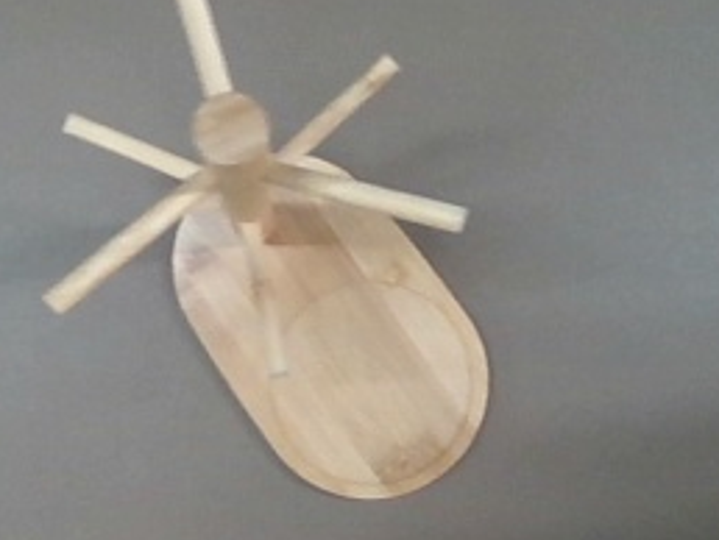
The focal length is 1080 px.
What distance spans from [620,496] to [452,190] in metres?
0.210

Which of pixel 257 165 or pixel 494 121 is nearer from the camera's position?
pixel 257 165

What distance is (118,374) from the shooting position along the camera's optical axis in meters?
0.634

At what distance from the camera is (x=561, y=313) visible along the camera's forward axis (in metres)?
0.659

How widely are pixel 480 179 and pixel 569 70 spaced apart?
0.272 ft

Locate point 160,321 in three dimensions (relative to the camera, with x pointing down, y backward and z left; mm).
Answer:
(31, -638, 119)

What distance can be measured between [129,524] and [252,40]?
0.297 m

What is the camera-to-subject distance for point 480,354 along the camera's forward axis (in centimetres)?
64.4

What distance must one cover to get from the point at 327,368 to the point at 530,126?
188mm

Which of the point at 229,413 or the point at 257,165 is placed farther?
the point at 229,413

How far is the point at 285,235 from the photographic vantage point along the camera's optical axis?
0.638 m

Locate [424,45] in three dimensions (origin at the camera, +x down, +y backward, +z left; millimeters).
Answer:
(-130, -662, -37)

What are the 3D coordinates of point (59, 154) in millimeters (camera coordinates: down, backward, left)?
(-68, -640, 178)

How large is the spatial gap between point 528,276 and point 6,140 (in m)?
0.320

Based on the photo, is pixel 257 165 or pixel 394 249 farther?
pixel 394 249

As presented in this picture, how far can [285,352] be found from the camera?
0.634 metres

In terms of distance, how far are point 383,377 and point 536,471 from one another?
0.361 feet

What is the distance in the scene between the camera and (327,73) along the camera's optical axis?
25.85 inches

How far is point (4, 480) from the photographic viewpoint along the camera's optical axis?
0.623m

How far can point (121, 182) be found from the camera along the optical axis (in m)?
0.642

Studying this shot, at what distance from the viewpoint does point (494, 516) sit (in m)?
0.647
